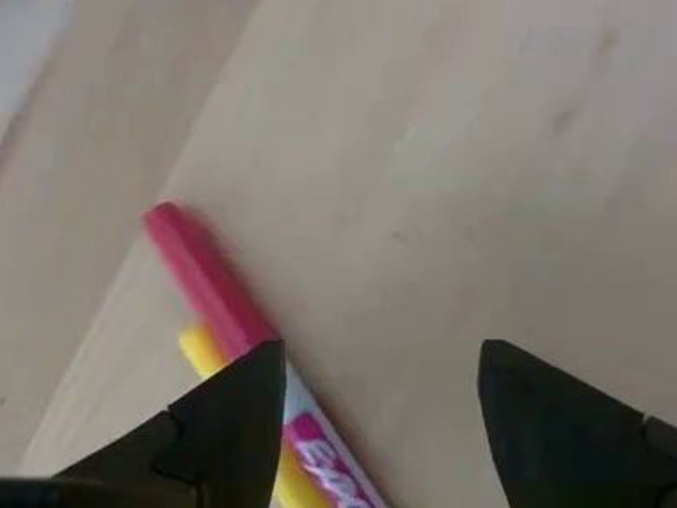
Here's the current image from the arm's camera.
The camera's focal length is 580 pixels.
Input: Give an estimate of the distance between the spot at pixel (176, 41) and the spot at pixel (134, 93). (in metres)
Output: 0.017
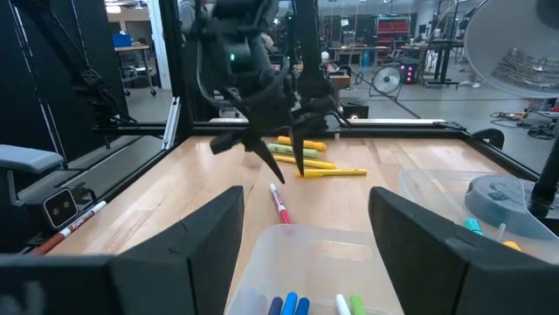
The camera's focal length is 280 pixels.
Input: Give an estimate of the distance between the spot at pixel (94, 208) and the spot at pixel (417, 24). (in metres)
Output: 4.534
